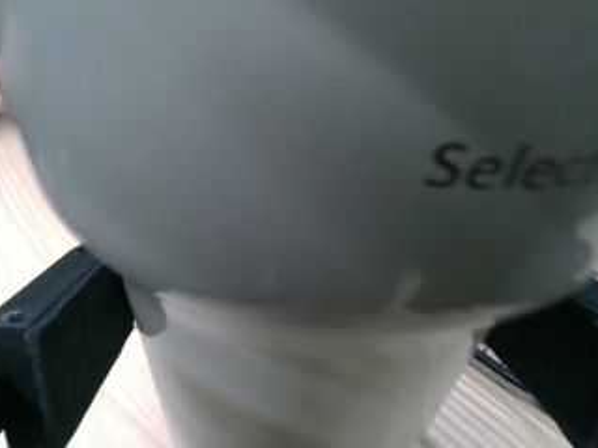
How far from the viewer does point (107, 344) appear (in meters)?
0.077

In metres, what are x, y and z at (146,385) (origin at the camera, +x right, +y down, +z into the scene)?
(-0.070, 0.075, 0.182)

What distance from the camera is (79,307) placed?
67mm

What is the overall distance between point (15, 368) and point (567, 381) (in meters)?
0.090

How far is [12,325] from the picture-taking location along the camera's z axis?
5.7cm

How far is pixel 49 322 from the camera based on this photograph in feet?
0.195

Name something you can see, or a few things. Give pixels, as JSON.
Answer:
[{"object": "cup", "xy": [307, 187]}]

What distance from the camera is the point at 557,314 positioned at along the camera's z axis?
2.93 inches

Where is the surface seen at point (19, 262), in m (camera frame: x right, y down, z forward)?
(-0.171, 0.024, 0.234)

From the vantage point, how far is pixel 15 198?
28.4 cm

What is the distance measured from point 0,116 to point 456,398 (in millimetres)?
470

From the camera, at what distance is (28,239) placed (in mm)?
250

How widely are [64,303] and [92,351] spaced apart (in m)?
0.013

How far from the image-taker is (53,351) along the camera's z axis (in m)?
0.060
